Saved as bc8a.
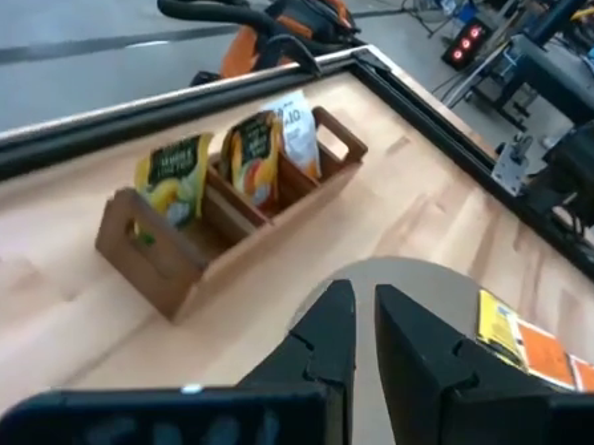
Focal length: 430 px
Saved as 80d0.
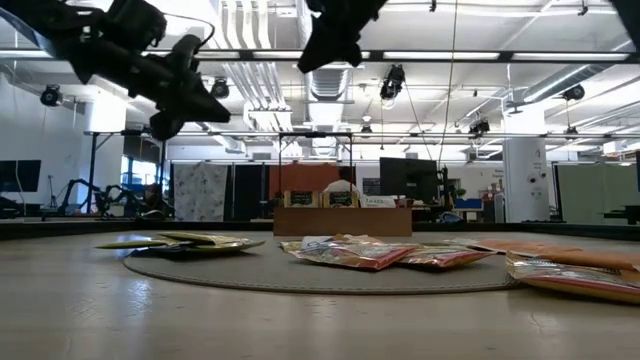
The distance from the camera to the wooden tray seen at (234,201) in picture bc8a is 337 mm.
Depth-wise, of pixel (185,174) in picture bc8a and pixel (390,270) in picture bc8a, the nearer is pixel (185,174) in picture bc8a.
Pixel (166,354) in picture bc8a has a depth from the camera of 275 mm.
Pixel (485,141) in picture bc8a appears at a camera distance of 765 mm.
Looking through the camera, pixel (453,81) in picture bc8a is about 3684 mm away.
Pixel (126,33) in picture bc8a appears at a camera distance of 1980 mm.
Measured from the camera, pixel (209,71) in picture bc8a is 2079 mm away.
